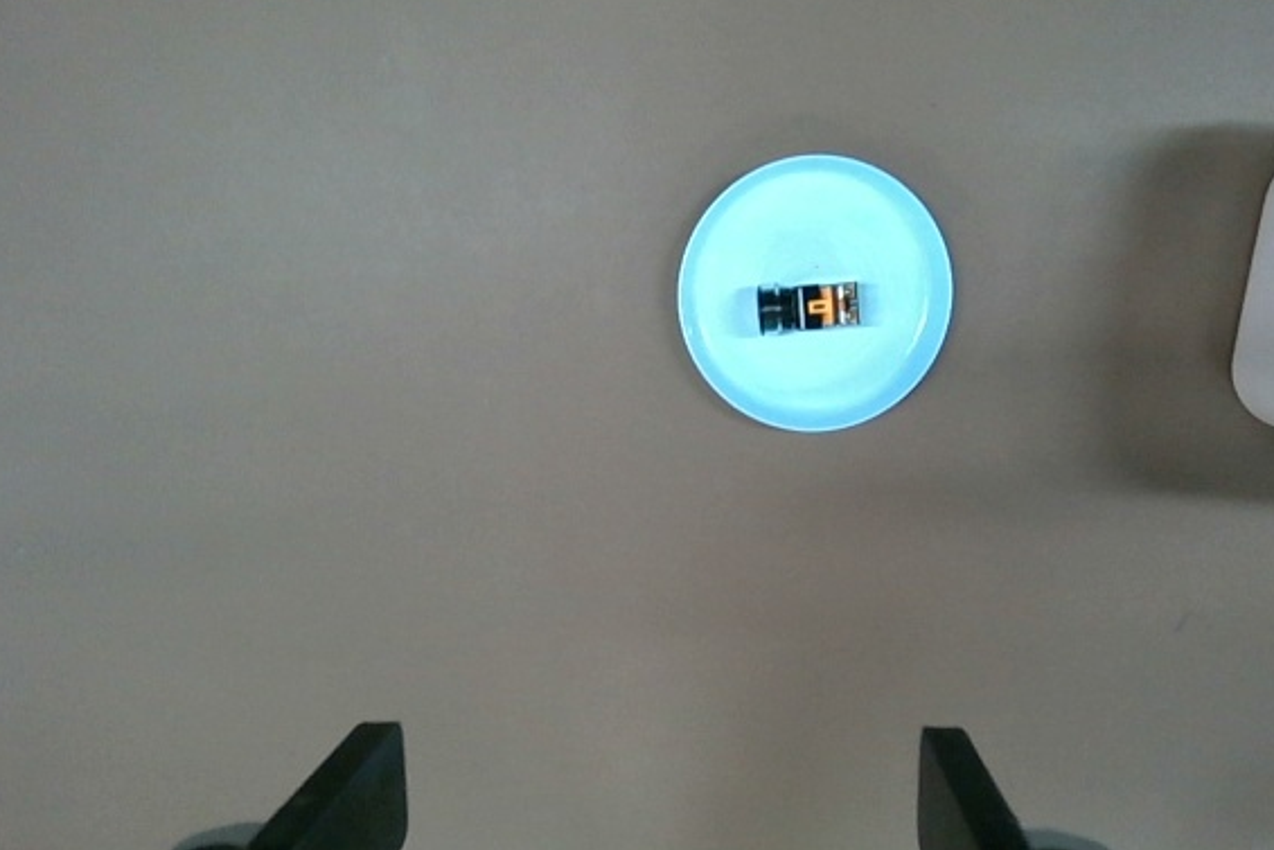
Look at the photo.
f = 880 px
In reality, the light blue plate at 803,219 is 7.3in wide.
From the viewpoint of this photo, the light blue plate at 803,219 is 23.3in away.
